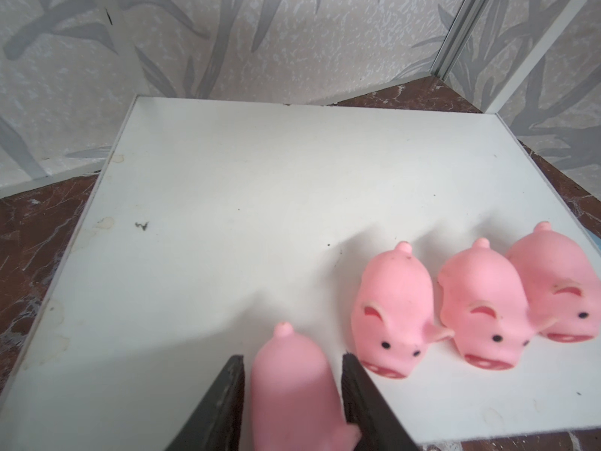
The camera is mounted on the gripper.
* **point 537,384 depth (from camera):** 113 mm
* **Euclidean point 24,22–point 46,40:** 18 mm
* **less depth (point 127,255 vs point 24,22):** point 127,255
* **point 63,218 depth estimate:** 302 mm
* **depth at point 46,40:** 263 mm
* **point-to-point distance point 449,415–point 490,126:** 206 mm
* **nearer item, point 490,126 vs point 449,415:** point 449,415
